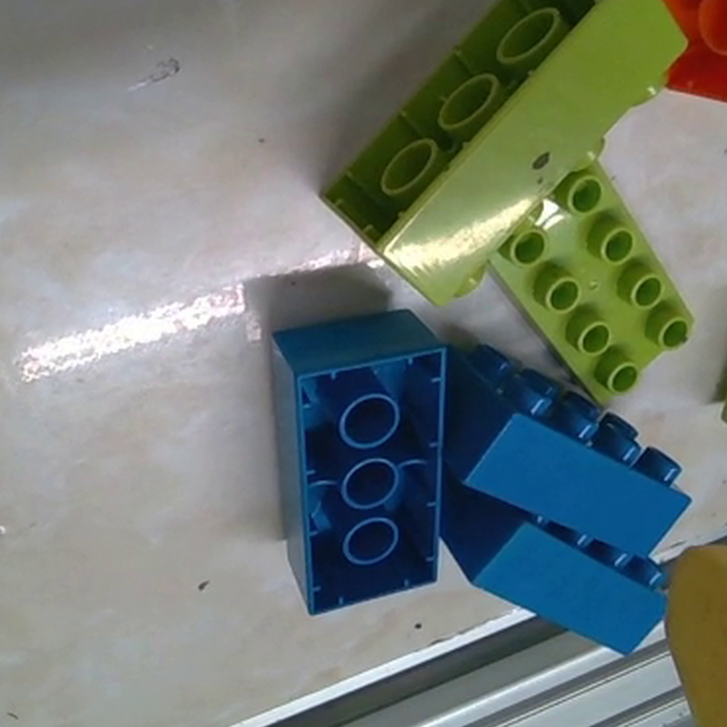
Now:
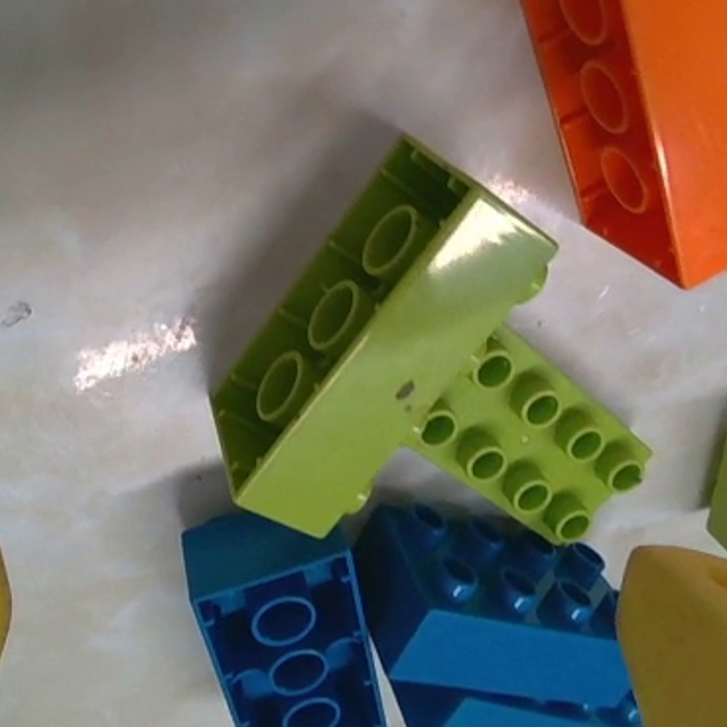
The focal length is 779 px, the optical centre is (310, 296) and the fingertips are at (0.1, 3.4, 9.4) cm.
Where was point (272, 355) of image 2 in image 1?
[396, 148]
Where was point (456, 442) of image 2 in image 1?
[537, 271]
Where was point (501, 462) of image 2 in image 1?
[575, 295]
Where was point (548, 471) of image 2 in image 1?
[608, 321]
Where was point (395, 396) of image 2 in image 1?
[531, 166]
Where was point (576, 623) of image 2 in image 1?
[625, 462]
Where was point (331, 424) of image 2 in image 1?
[474, 182]
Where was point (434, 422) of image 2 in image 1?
[526, 240]
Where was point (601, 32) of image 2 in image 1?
out of view
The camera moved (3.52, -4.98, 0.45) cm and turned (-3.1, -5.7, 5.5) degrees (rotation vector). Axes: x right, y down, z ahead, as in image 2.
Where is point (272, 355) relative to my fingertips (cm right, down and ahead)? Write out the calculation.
In image 1: (396, 148)
Lens distortion: small
Without the rotation = (396, 148) rotated by (3.1, 5.7, -5.5) degrees = (460, 90)
Shift in y = 90 − 355 = -265 px
Pixels from centre = 90 − 296 = -206 px
Depth = (focal length × move down − pixels from centre × move ahead) / shift = (779 × (-4.98) − (-206) × 0.45) / (-265) = (-3879.42 − (-92.7)) / (-265) = -3786.72 / (-265) = 14.3 cm
Right of the camera = (x − centre x) × depth / focal length = (272 − 310) × 14.3 / 779 = -0.7 cm
Down from the camera = (y − centre y) × depth / focal length = (355 − 296) × 14.3 / 779 = 1.1 cm
From the fingertips = (right, down, depth) − fingertips = (-0.7, 1.1, 14.3) − (0.1, 3.4, 9.4) = (-0.8, -2.3, 4.9) cm
Between the fingers? no
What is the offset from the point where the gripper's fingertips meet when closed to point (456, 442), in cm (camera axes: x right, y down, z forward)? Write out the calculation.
In image 1: (537, 271)
Lens distortion: small
Without the rotation = (537, 271) rotated by (3.1, 5.7, -5.5) degrees = (619, 201)
Shift in y = 201 − 442 = -241 px
Pixels from centre = 201 − 296 = -95 px
Depth = (focal length × move down − pixels from centre × move ahead) / shift = (779 × (-4.98) − (-95) × 0.45) / (-241) = (-3879.42 − (-42.75)) / (-241) = -3836.67 / (-241) = 15.9 cm
Right of the camera = (x − centre x) × depth / focal length = (456 − 310) × 15.9 / 779 = 3.0 cm
Down from the camera = (y − centre y) × depth / focal length = (442 − 296) × 15.9 / 779 = 3.0 cm
From the fingertips = (right, down, depth) − fingertips = (3.0, 3.0, 15.9) − (0.1, 3.4, 9.4) = (2.9, -0.4, 6.5) cm
Between the fingers? no
